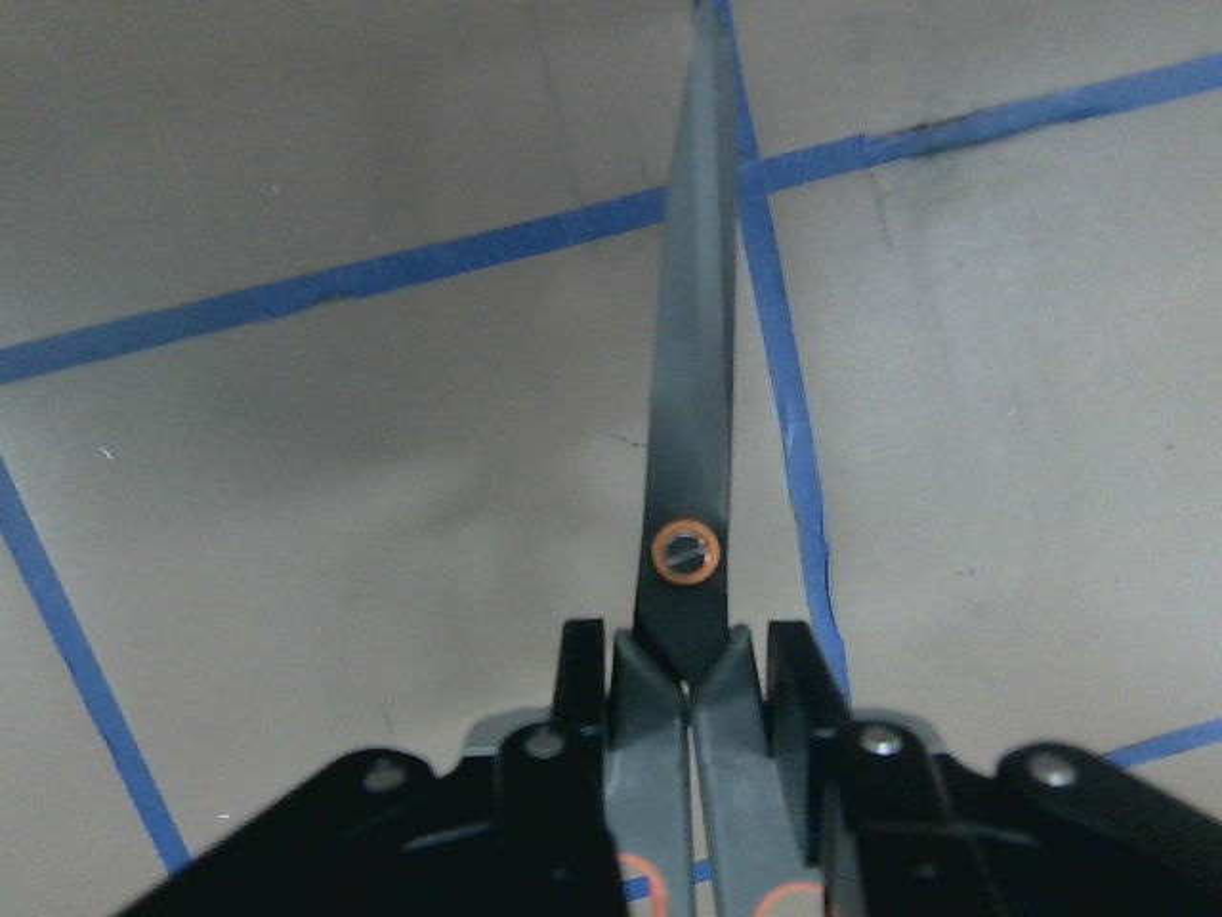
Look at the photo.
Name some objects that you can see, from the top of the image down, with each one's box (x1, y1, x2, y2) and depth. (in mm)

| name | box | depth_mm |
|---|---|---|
| blue tape | [743, 53, 1222, 195] | 270 |
| blue tape | [0, 189, 664, 384] | 261 |
| blue tape | [741, 197, 850, 699] | 295 |
| blue tape | [0, 458, 191, 873] | 270 |
| blue tape | [1106, 718, 1222, 768] | 341 |

